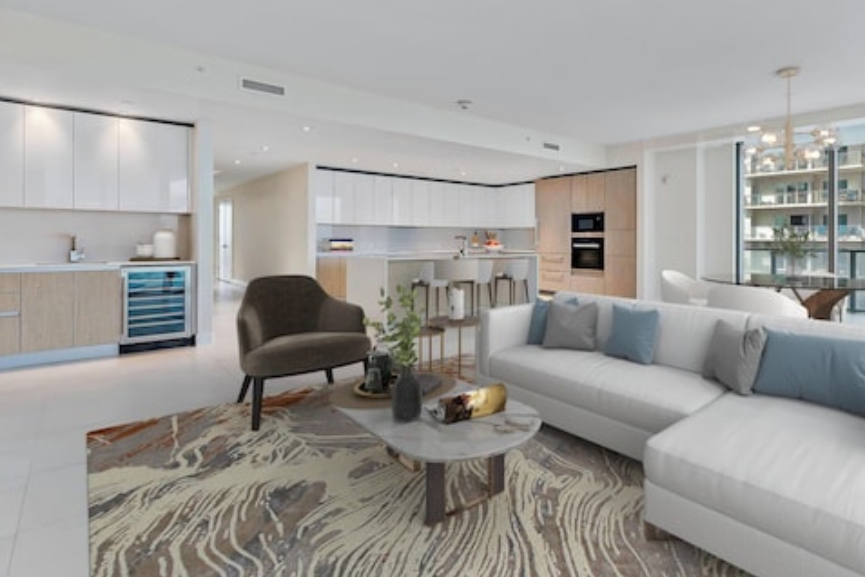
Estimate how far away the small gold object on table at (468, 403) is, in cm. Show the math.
Opposite edges: (430, 413), (507, 394)
True size ≈ 35.1 cm
Apparent size = sqrt((507 - 430)^2 + (413 - 394)^2) = 79 px
Focal length ≈ 510 px
Depth = focal length * true size / apparent size = 510 * 35.1 / 79 = 226.6 cm
